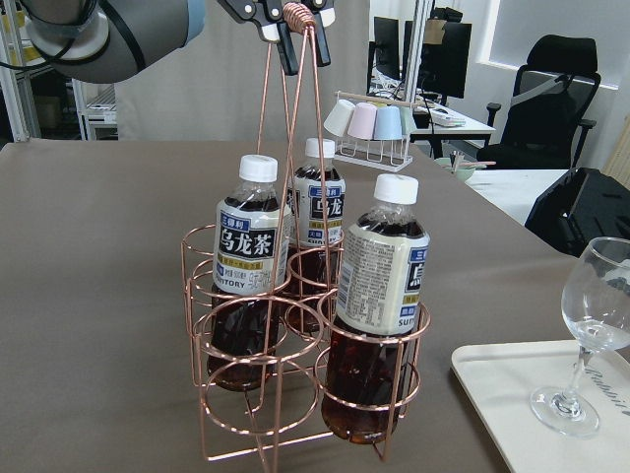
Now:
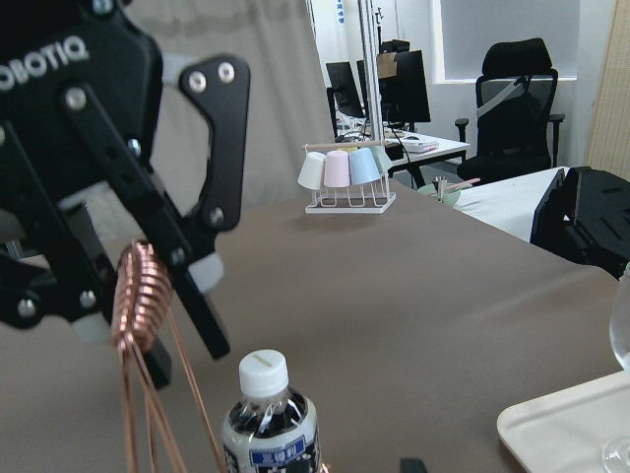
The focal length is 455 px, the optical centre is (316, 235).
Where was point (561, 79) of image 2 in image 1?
[602, 85]
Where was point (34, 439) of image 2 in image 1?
[58, 290]
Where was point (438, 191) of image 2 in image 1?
[453, 165]
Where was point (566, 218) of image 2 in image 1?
[563, 211]
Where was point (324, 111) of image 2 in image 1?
[362, 65]
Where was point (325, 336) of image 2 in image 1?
hidden
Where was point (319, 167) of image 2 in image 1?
[347, 115]
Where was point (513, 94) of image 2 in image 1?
[551, 90]
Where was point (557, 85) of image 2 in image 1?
[597, 91]
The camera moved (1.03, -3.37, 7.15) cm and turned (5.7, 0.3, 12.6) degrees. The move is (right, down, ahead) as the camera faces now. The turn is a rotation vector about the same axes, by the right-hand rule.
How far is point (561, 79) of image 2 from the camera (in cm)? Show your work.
Same point in image 1: (602, 85)
Lens distortion: small
With the camera's turn undone = (602, 85) rotated by (-5.7, -0.3, -12.6) degrees = (556, 78)
Disparity in x = 556 - 561 = -5 px, too small to triangulate
Depth ~ 304.4 cm
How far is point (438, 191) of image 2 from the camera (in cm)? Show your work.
Same point in image 1: (453, 165)
Lens distortion: small
With the camera's turn undone = (453, 165) rotated by (-5.7, -0.3, -12.6) degrees = (435, 183)
Disparity in y = 183 - 191 = -8 px, too small to triangulate
Depth ~ 135.2 cm
